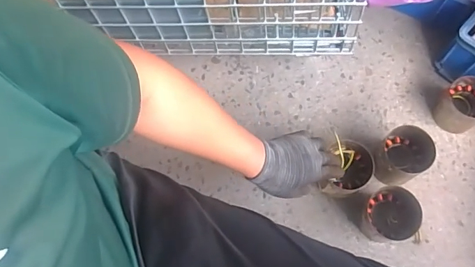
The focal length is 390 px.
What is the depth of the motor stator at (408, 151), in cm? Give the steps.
Opposite edges: (373, 155), (436, 155)
Real size ~ 12.4 cm
Size in pixels = 436 - 373 = 63 px
Distance = focal length * real size / size in pixels = 390 * 12.4 / 63 = 76.8 cm
